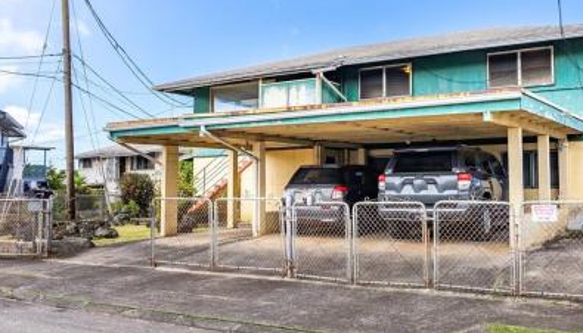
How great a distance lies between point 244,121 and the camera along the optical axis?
1289cm

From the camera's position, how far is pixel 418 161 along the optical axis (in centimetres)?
1150

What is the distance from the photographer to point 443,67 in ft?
51.3

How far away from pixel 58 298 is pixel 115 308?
1.36 meters

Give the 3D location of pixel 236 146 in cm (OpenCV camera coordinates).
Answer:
(-141, -55, 1540)

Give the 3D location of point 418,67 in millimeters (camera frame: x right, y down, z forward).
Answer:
(3743, -2944, 16053)

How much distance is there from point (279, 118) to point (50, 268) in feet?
17.4

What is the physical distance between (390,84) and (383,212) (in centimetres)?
713

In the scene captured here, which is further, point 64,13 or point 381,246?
point 64,13

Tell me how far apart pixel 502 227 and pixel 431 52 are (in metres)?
6.11

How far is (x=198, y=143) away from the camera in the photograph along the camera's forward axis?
16.8 m

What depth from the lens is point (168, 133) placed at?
14.6 metres

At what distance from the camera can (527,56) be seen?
14.3 metres

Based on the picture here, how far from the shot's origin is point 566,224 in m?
13.1

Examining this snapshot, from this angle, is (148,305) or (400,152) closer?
(148,305)

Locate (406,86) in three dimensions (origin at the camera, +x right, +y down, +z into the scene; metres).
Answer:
(3.43, -2.40, 16.24)

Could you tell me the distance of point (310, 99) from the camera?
1683 centimetres

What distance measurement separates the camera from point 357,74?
17188mm

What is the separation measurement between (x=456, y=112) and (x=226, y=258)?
5.39 meters

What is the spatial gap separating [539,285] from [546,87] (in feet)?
26.1

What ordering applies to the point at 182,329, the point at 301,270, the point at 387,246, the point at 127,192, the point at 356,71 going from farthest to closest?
1. the point at 127,192
2. the point at 356,71
3. the point at 387,246
4. the point at 301,270
5. the point at 182,329

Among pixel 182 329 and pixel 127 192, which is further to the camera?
pixel 127 192

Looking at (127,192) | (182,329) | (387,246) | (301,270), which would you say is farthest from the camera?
(127,192)
